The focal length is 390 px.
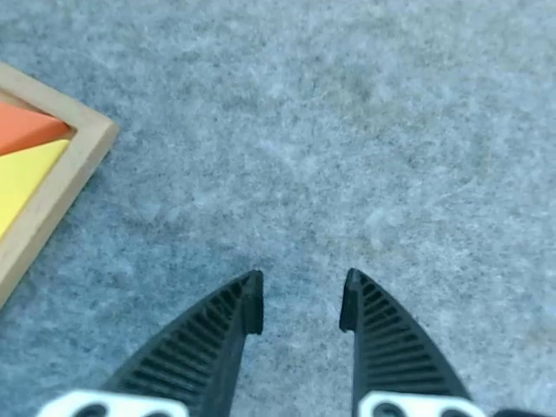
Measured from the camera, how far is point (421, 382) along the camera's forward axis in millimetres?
83

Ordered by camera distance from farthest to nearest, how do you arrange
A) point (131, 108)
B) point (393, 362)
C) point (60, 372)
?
point (131, 108) → point (60, 372) → point (393, 362)

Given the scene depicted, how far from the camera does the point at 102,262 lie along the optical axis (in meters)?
0.144

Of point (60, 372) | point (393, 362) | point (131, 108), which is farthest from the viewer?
point (131, 108)

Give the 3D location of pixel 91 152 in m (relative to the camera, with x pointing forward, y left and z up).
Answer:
(0.145, 0.072, 0.021)

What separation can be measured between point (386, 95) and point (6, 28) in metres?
0.163

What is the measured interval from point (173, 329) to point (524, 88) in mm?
161

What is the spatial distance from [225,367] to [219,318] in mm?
15

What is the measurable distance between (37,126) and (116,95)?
31 mm

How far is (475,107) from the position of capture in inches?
6.24

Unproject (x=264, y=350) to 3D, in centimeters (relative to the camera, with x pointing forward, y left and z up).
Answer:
(13.7, 0.8, -5.0)

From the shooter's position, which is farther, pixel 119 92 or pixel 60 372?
pixel 119 92

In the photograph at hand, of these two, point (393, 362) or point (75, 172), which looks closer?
point (393, 362)

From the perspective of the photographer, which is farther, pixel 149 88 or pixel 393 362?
pixel 149 88

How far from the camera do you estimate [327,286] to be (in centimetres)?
14.3

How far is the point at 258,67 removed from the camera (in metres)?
0.161

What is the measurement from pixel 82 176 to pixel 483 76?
0.534ft

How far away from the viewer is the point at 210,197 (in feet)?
0.490

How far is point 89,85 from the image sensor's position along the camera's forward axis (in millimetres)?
160

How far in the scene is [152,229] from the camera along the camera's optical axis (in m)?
0.146

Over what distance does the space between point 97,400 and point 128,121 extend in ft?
0.366

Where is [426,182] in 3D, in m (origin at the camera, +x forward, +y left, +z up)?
(0.151, -0.053, 0.010)

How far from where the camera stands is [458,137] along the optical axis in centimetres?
15.5
